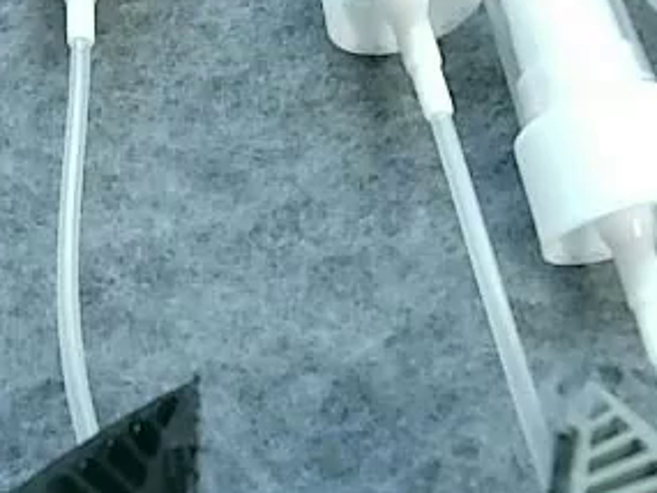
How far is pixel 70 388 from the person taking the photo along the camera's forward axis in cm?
15.1

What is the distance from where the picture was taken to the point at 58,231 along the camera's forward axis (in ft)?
0.524

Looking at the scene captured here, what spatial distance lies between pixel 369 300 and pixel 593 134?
1.52 inches

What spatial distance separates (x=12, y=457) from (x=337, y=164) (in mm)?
66

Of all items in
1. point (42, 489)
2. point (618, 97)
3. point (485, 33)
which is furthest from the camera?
point (485, 33)

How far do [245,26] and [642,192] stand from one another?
0.225ft

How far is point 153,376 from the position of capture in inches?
5.98

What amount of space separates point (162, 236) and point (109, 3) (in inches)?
1.69

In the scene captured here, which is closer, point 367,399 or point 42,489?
point 42,489

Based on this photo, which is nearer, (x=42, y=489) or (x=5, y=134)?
(x=42, y=489)

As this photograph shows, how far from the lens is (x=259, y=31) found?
0.557ft

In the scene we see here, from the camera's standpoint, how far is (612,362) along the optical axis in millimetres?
150

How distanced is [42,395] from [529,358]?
7.1cm

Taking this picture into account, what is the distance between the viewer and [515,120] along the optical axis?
0.162 meters

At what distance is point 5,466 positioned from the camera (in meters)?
0.148

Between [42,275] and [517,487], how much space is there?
0.076 metres

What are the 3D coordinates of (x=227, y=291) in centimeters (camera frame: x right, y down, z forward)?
(-1.5, 0.7, 15.6)

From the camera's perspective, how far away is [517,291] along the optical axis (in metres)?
0.154

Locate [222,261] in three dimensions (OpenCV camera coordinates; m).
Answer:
(-0.016, 0.002, 0.157)

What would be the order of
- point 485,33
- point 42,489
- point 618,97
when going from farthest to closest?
point 485,33
point 618,97
point 42,489

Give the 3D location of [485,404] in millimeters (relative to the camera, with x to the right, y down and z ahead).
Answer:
(22, 22, 149)

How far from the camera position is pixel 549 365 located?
15.0cm

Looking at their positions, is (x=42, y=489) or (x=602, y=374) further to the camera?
(x=602, y=374)
